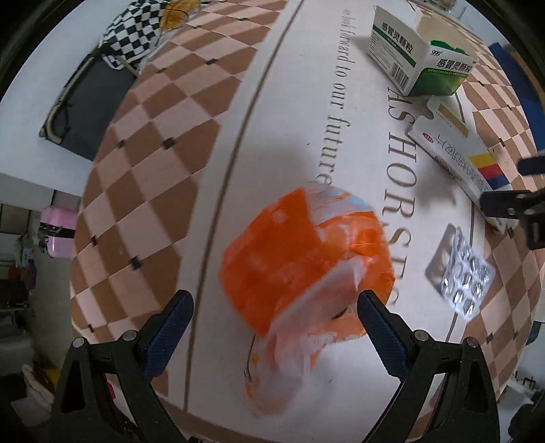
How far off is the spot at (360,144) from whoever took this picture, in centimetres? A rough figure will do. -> 15 cm
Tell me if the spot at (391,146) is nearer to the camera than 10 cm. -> no
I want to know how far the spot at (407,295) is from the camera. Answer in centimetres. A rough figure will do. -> 14 cm
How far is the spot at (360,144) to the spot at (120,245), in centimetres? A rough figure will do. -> 25 cm
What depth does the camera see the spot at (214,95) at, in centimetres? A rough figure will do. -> 18 cm
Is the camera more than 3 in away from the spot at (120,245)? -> yes
